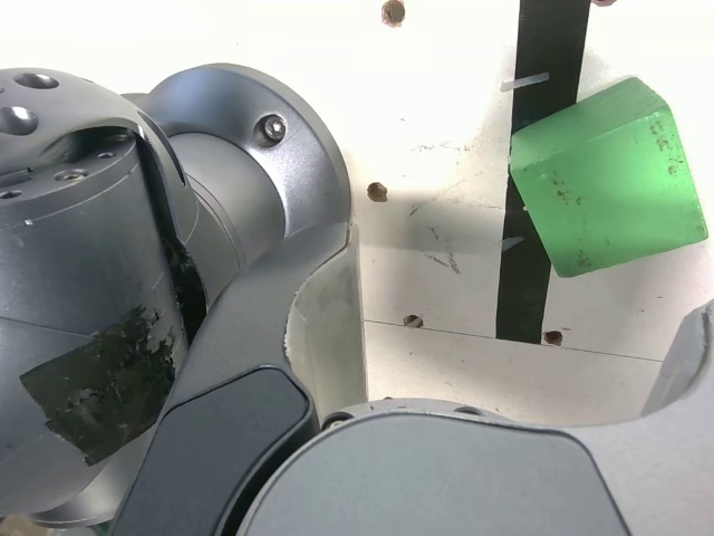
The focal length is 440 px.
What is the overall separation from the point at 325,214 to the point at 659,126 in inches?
4.73

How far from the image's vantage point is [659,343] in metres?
0.185

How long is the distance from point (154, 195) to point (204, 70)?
90mm

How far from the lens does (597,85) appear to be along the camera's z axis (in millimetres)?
142

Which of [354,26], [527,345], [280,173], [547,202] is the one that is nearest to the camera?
[547,202]

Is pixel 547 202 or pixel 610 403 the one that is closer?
pixel 547 202

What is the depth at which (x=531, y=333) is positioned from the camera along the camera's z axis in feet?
0.666

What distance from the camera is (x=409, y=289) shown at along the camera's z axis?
0.212 meters

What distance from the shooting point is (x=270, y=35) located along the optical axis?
6.58 inches

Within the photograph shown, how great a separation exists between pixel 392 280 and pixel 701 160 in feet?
0.414

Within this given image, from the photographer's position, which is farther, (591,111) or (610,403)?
(610,403)

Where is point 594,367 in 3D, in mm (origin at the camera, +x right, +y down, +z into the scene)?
(112, 46, 202)

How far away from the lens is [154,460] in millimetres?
63

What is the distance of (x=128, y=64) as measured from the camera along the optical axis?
19.4 cm

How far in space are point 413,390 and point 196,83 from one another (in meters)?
0.190

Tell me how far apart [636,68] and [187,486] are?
0.541ft

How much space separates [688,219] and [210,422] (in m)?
0.130

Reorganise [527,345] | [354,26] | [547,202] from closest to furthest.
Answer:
[547,202]
[354,26]
[527,345]

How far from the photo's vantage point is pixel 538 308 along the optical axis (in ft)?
0.638

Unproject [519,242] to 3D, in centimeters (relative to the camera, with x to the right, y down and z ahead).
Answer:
(6.9, -1.1, 18.1)

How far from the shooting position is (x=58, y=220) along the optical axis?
86mm

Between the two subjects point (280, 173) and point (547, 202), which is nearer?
point (547, 202)

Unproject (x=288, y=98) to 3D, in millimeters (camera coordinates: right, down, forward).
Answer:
(-26, -67, 172)
